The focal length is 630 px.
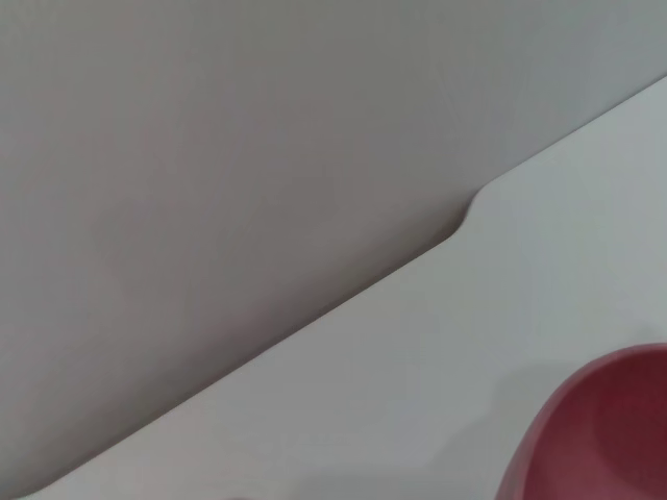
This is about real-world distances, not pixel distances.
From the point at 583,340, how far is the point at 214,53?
0.258 meters

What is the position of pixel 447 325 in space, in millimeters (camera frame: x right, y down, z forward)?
(75, 45, 393)

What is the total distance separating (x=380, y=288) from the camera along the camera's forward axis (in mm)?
422

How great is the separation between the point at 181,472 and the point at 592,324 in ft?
0.821

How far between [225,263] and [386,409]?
0.125m

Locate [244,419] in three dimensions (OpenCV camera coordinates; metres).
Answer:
(-0.048, 0.097, 0.369)

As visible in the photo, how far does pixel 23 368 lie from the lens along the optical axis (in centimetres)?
33.2

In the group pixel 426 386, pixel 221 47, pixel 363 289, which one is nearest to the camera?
pixel 221 47

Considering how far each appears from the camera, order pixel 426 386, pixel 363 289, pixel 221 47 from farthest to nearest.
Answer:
pixel 363 289
pixel 426 386
pixel 221 47

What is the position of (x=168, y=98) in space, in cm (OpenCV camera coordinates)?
(-7.2, -7.1, 29.2)

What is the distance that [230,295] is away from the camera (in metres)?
0.389

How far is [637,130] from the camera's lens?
0.494m

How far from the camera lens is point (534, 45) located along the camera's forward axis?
0.419 metres

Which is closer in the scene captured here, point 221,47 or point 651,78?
point 221,47

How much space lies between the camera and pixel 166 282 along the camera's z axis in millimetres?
354

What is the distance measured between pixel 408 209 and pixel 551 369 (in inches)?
5.68

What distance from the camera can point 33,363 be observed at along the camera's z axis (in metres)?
0.333

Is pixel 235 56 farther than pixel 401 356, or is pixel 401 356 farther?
pixel 401 356

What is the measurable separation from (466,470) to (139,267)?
0.200 m

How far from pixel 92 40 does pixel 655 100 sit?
1.456 feet

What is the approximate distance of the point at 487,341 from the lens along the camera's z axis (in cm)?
38.1

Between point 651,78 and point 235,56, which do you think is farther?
point 651,78

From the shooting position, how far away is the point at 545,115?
18.66 inches
